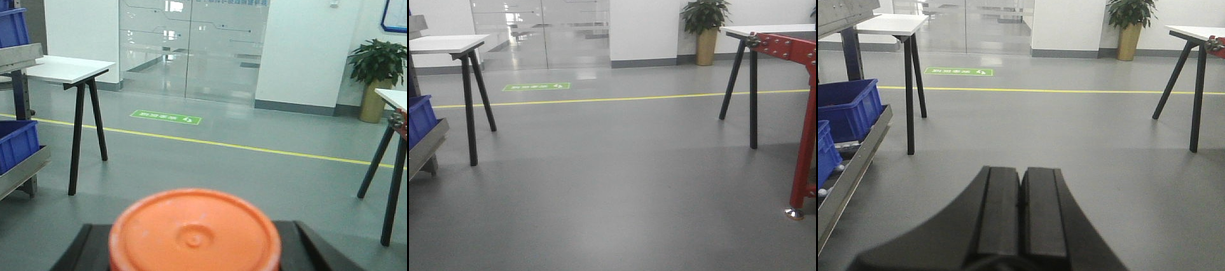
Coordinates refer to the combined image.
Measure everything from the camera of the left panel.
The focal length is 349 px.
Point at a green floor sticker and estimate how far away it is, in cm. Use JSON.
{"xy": [165, 118], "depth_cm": 380.2}
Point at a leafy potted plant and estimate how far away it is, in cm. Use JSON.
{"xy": [380, 70], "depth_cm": 396.2}
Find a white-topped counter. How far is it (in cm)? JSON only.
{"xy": [75, 68], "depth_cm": 218.4}
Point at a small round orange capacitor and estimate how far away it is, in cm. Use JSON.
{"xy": [194, 243], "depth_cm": 8.3}
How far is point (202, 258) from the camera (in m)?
0.080
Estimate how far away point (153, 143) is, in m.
3.090
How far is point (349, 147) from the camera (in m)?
3.350
